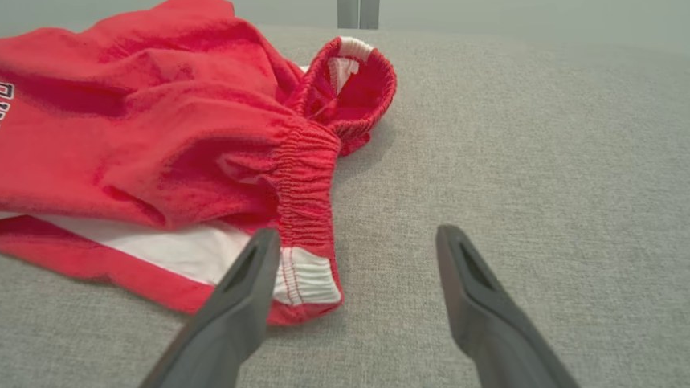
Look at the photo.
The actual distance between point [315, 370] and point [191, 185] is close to three inches.
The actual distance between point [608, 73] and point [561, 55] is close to two inches.
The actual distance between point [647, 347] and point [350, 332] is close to five inches.
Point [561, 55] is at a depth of fifteen inches.
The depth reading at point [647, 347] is six inches.
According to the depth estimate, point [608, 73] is thirteen inches from the camera.
